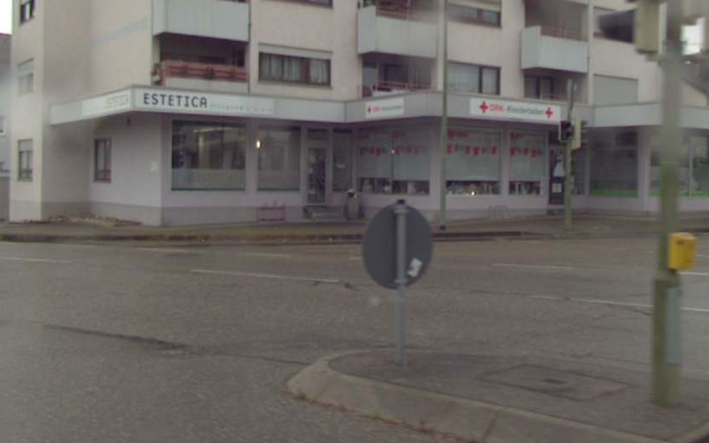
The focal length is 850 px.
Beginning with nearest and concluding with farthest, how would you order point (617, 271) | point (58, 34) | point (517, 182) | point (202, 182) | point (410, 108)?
point (617, 271), point (410, 108), point (202, 182), point (517, 182), point (58, 34)

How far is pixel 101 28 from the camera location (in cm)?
3067

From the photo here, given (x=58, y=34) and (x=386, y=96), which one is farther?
(x=58, y=34)

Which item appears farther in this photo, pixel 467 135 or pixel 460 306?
pixel 467 135

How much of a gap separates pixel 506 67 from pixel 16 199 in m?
20.2

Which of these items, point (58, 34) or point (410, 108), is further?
point (58, 34)

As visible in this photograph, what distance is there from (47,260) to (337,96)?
14952 mm

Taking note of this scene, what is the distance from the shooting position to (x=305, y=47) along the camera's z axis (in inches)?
1137

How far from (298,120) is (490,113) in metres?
6.10

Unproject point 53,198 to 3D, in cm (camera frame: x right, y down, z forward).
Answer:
(-1110, -84, 3136)

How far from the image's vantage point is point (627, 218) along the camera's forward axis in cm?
2840

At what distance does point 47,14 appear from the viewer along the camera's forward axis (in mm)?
30902

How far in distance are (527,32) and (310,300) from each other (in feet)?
82.5

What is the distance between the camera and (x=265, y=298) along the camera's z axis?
10505mm

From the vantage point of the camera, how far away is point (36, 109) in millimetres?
31505

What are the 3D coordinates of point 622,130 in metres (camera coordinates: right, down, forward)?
(9.43, -3.10, 29.45)

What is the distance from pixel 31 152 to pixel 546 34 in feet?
70.1

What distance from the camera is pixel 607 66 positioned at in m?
34.9

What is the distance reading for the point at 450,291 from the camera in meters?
10.8

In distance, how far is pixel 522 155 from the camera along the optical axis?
28.9 metres

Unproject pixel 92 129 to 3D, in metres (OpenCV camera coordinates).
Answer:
(-9.84, -3.39, 31.67)

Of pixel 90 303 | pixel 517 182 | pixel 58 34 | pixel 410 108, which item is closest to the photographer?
pixel 90 303

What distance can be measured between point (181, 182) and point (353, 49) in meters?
7.93
